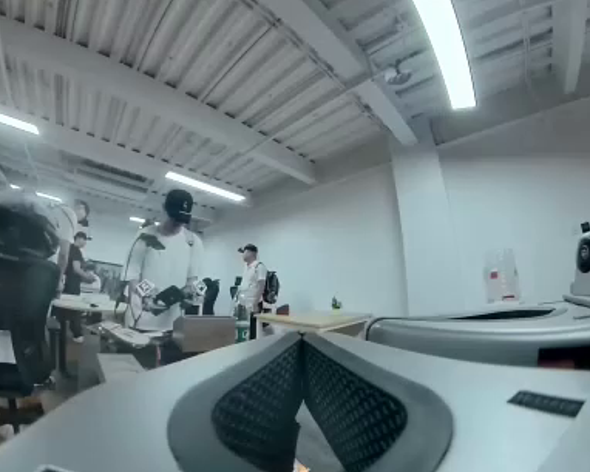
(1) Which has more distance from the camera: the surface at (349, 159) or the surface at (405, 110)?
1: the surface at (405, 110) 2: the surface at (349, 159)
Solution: 2
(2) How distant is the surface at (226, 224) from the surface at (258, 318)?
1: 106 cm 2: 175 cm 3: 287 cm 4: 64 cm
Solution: 3
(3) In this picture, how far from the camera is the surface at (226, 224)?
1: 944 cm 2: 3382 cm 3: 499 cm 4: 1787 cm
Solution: 3
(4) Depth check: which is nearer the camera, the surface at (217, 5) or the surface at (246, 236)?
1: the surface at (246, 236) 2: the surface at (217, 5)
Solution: 2
